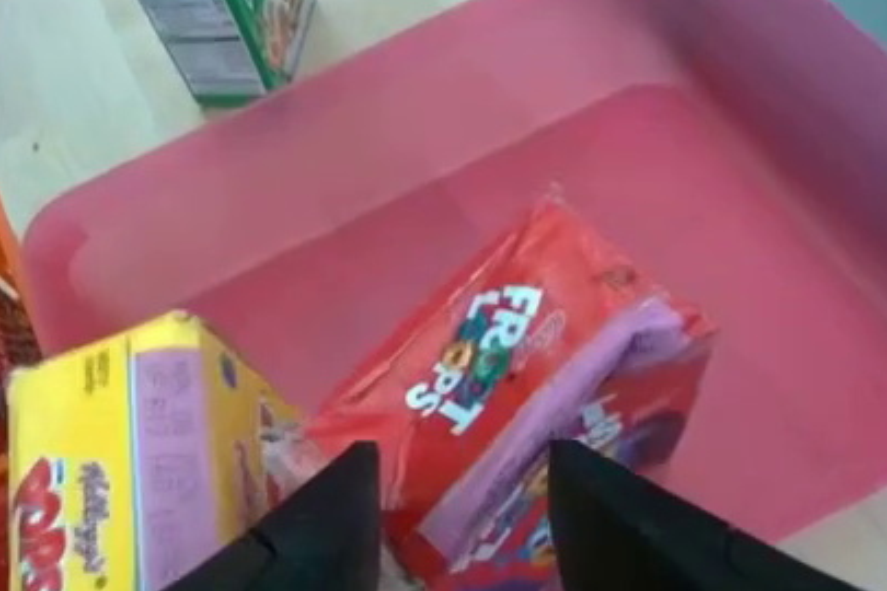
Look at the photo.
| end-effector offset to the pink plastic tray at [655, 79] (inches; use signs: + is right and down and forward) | (4, -2, 8) |
